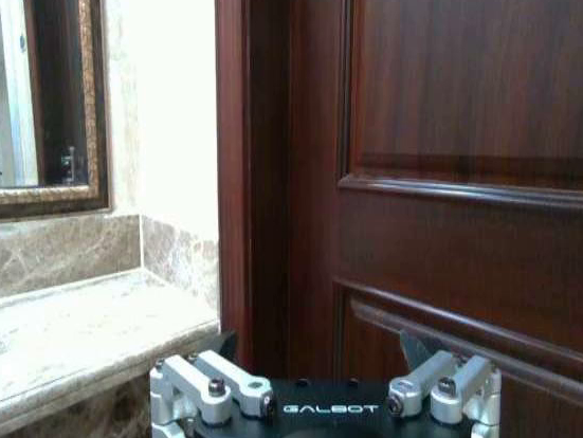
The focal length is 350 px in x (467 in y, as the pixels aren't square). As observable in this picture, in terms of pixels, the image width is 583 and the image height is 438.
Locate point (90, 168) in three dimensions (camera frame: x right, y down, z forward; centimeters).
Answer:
(-47.2, -8.8, 82.4)

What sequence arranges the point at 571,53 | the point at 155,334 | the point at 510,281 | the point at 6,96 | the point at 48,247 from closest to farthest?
the point at 571,53, the point at 510,281, the point at 155,334, the point at 48,247, the point at 6,96

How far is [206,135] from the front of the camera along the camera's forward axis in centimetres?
71.9

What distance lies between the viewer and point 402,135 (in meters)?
0.516

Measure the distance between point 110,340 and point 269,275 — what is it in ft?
0.951

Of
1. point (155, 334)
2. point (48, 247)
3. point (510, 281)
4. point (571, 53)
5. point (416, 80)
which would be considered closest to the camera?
point (571, 53)

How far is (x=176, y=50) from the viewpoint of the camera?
0.796 metres

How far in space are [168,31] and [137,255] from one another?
0.434 meters

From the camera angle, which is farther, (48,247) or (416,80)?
(48,247)

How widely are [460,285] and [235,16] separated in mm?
479

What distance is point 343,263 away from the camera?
1.995ft

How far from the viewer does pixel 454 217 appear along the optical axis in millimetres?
469

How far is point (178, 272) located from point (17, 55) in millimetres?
1762

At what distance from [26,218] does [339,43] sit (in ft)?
2.341

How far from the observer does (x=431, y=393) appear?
130mm

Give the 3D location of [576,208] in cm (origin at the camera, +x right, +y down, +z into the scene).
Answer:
(31.7, -0.8, 37.4)

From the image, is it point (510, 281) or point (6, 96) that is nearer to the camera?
point (510, 281)

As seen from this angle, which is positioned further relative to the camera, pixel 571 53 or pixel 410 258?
pixel 410 258

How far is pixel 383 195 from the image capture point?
1.788ft

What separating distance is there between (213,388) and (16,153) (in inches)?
92.85

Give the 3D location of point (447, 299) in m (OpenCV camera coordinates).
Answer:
(0.221, 0.086, 0.482)

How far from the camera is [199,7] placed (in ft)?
2.375

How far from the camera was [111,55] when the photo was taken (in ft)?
2.833
